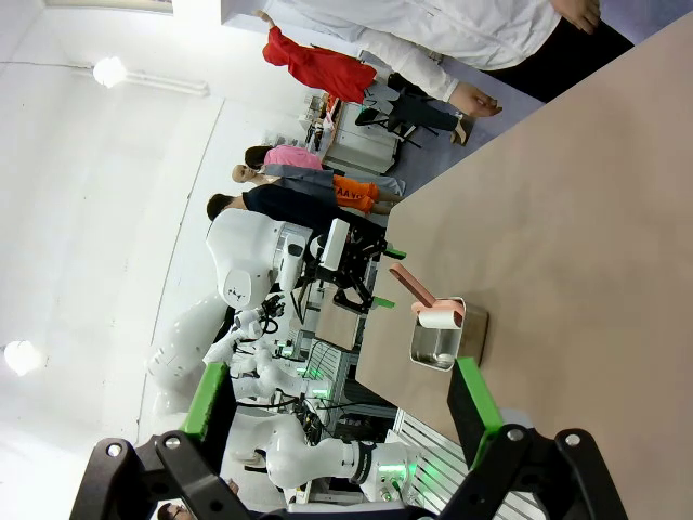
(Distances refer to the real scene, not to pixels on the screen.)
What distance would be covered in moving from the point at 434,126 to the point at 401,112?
0.901 feet

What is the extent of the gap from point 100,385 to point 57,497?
2.10m

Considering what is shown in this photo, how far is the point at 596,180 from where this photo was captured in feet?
1.48

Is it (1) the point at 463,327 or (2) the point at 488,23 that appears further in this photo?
(2) the point at 488,23

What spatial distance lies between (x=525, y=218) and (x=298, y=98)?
5.24 m

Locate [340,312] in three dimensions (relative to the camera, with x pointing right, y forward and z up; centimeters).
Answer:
(-4.8, 240.6, -28.6)

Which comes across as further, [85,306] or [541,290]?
[85,306]

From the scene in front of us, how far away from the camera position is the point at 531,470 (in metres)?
0.09

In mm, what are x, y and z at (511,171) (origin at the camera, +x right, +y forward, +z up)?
(299, 666, 172)

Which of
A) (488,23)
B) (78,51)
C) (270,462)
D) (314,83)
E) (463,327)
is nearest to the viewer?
(463,327)

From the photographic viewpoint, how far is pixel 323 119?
15.140ft

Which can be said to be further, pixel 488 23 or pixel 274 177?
pixel 274 177

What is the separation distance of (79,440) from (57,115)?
4.70 metres

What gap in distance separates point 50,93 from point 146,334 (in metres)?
4.00

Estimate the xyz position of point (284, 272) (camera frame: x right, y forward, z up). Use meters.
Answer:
(-0.101, 0.616, -0.010)

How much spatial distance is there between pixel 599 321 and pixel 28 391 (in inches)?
246.57

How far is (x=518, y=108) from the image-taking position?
2.12m

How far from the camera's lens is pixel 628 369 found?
33.9 cm

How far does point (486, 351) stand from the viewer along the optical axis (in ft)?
2.01

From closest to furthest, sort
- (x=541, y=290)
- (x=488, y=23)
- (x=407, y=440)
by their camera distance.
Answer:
(x=541, y=290) → (x=488, y=23) → (x=407, y=440)

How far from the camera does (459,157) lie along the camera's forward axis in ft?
9.10

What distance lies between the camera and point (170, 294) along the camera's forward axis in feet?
16.09

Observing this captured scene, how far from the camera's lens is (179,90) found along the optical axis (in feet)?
16.41
